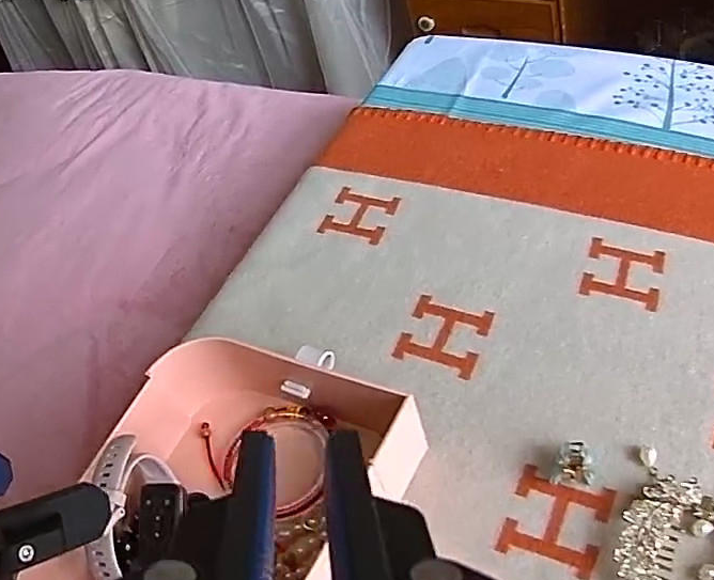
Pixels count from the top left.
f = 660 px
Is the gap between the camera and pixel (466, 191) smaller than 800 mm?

yes

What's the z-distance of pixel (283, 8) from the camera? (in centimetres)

131.4 cm

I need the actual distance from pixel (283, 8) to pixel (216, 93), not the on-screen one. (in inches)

23.2 in

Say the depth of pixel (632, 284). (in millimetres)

339 mm

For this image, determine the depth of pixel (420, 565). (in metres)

0.082 m

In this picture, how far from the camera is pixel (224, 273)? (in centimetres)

61.2 cm

